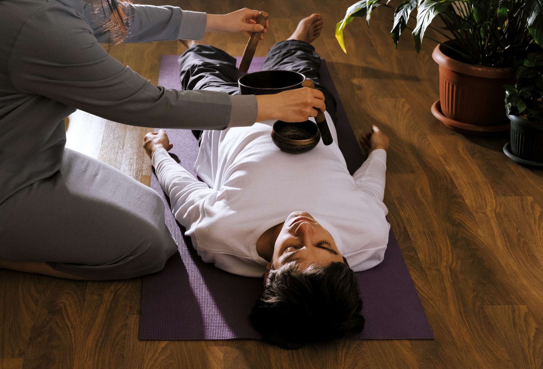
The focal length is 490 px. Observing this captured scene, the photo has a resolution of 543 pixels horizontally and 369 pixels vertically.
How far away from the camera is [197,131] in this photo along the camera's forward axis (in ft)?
6.63

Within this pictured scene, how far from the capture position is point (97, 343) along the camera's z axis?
1.27 metres

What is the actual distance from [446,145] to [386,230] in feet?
2.81

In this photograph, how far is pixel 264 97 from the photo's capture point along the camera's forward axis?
1.25 metres

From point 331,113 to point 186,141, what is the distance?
61 cm

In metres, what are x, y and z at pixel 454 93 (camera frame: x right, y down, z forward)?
(0.78, -0.39, 2.10)

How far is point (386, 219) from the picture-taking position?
1656 mm

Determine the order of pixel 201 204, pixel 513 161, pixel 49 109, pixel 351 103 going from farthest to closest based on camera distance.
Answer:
pixel 351 103 > pixel 513 161 > pixel 201 204 > pixel 49 109

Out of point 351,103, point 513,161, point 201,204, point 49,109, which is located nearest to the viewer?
point 49,109

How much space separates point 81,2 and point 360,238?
957 millimetres

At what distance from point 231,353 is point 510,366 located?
0.70m

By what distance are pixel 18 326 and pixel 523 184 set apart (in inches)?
69.7

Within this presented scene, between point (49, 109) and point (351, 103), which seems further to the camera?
point (351, 103)

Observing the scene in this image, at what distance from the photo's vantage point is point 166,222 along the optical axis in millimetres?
1668

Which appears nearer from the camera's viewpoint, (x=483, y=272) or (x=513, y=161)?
(x=483, y=272)

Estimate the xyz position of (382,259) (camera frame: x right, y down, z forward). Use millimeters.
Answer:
(341, 232, 1506)

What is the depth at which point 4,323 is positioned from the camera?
1.30m

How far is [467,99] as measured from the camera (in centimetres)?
207

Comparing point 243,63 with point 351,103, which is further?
point 351,103

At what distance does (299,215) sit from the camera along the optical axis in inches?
51.2

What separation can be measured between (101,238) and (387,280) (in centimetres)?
83

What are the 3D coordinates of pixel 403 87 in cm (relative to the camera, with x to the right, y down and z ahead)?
(69, -51, 256)

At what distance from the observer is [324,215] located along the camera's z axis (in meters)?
1.36
